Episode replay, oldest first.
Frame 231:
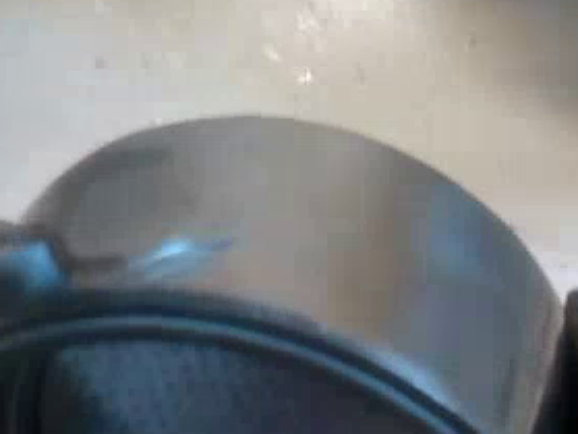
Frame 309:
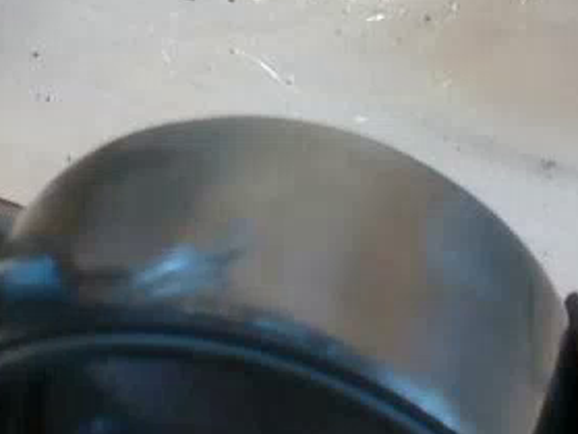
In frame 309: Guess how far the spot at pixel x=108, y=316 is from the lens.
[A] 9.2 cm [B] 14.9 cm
A

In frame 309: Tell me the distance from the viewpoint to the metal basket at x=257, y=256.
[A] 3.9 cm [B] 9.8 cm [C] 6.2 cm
B

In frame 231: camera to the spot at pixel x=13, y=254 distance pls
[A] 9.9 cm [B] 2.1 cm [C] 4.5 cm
A

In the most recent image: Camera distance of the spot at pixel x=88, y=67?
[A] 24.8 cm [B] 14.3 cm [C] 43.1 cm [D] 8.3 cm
A

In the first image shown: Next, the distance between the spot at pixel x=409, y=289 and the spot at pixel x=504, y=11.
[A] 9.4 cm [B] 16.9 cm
A

